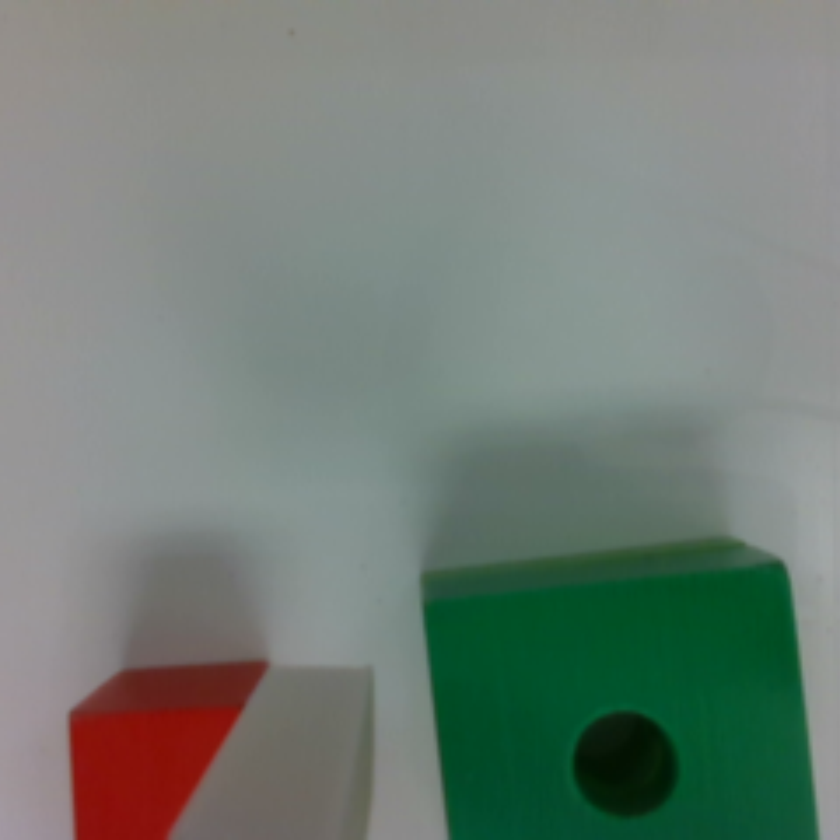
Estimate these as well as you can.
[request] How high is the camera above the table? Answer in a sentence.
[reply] The camera is 20.1 cm above the table.
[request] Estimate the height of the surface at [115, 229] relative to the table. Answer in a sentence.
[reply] Measured up from the table, the surface at [115, 229] is at 0.0 cm.
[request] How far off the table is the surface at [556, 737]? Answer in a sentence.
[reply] The surface at [556, 737] is 2.8 cm above the table.
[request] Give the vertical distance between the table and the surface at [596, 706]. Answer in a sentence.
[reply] Relative to the table, the height of the surface at [596, 706] is 2.8 cm.
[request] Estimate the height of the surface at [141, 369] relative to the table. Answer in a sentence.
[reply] The surface at [141, 369] is 0.0 cm above the table.
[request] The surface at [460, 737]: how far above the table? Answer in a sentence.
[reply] The surface at [460, 737] is 2.7 cm above the table.
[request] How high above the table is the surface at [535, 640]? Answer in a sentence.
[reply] Relative to the table, the height of the surface at [535, 640] is 2.8 cm.
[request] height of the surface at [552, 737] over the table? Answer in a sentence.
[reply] Relative to the table, the height of the surface at [552, 737] is 2.8 cm.
